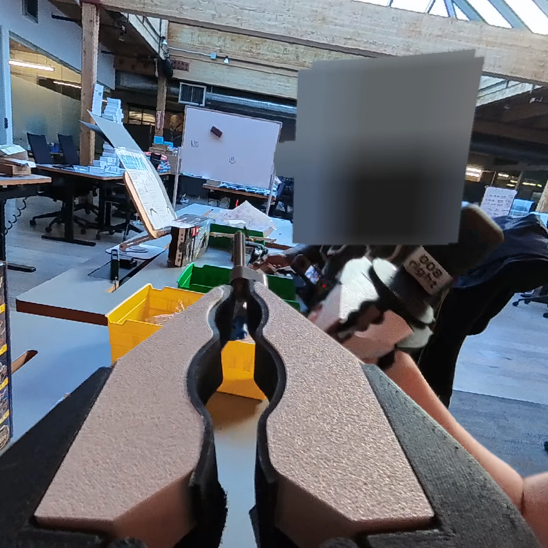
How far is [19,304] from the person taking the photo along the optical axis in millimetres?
903

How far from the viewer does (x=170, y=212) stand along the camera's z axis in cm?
164.1

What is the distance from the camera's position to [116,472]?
0.215ft

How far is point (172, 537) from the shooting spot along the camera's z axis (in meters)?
0.065

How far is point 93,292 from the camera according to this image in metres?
1.033

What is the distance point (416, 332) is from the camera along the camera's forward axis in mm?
345

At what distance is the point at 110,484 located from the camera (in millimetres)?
63

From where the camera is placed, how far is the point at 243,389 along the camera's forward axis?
25.95 inches
